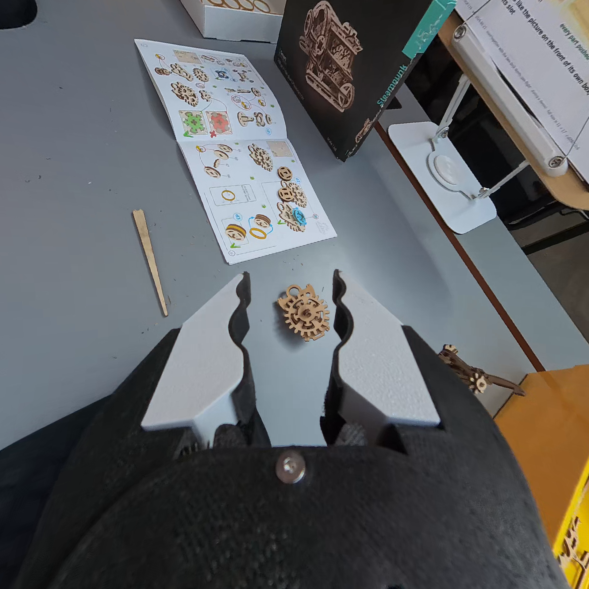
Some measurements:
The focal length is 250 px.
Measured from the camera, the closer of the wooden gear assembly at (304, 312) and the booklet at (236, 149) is the wooden gear assembly.
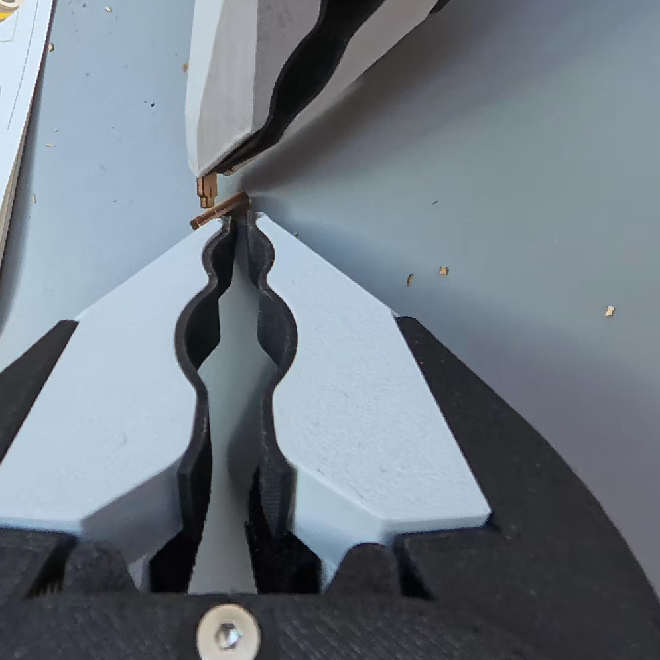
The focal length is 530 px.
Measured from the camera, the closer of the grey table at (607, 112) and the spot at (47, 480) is the spot at (47, 480).
